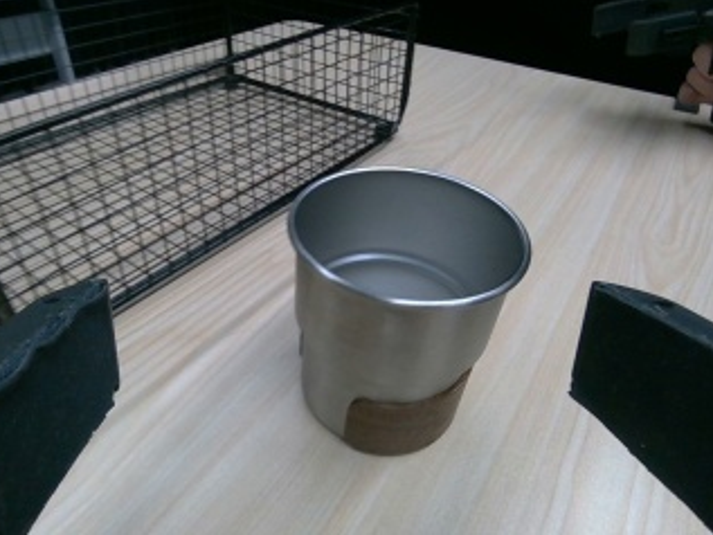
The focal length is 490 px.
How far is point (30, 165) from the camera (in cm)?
36.1
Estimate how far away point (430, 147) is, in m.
0.398
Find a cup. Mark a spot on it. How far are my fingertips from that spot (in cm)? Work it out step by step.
Where the fingertips would meet: at (345, 293), depth ≈ 11.2 cm
Cup: at (408, 302), depth ≈ 13.0 cm
Forward = object depth - fingertip depth = 13.0 - 11.2 = 1.8 cm
Right of the fingertips ≈ 1.8 cm
Down from the fingertips ≈ 0.3 cm
Total distance = √(forward² + right² + down²) = √(1.8² + 1.8² + 0.3²) = 2.6 cm
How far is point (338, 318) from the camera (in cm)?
14.6
